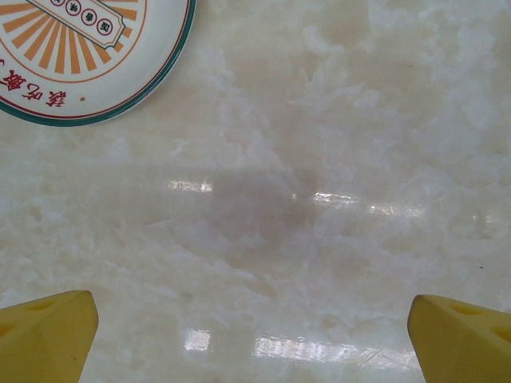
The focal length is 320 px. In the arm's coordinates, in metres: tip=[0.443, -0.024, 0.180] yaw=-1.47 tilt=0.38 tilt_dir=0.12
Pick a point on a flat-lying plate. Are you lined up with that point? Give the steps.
Flat-lying plate: at (81, 60)
Spot straight below the gripper: (254, 221)
Gap right in the image ≈ -0.136 m
Gap up in the image ≈ 0.127 m
Image right, in the arm's axes = (cos(yaw), sin(yaw)) = (cos(-1.47), sin(-1.47)) = (0.101, -0.995)
Image up, in the arm's axes = (-sin(yaw), cos(yaw)) = (0.995, 0.101)
Move = gap right × image right + gap up × image up = -0.136 × (0.101, -0.995) + 0.127 × (0.995, 0.101) = (0.113, 0.148) m
Goal = tip + move = (0.443, -0.024) + (0.113, 0.148) = (0.556, 0.124) m
Distance to move = √(0.113² + 0.148²) = 0.186 m
Lined up (within 0.02 m)? 0.186 ≥ 0.02, so no
